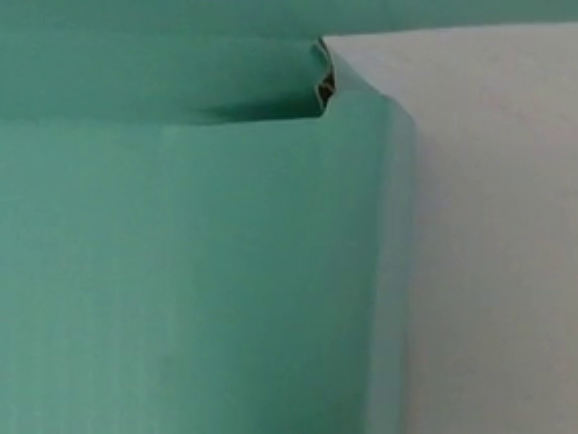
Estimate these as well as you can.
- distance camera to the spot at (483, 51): 11.5 centimeters
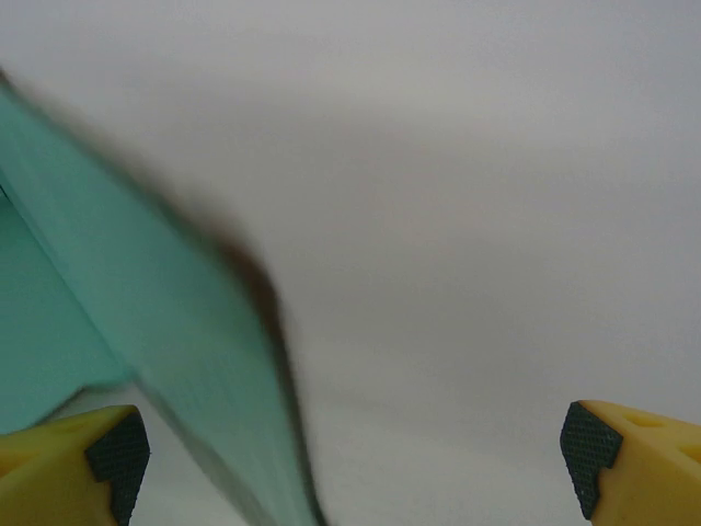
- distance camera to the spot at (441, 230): 26.0 centimeters
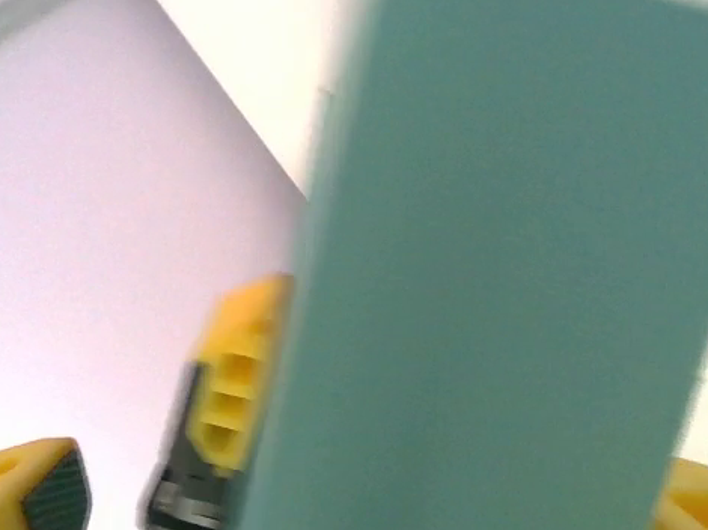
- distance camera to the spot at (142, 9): 73.5 centimeters
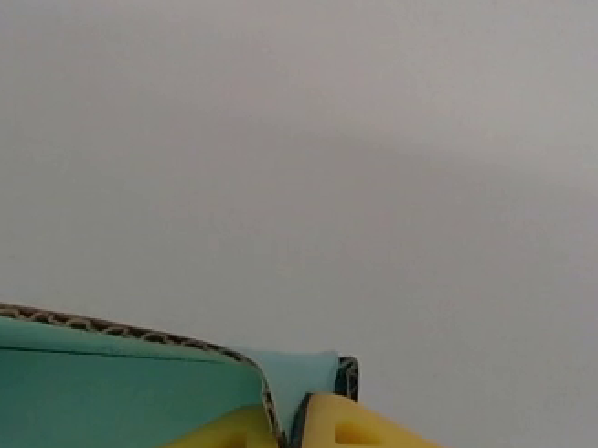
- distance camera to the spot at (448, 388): 21.2 centimeters
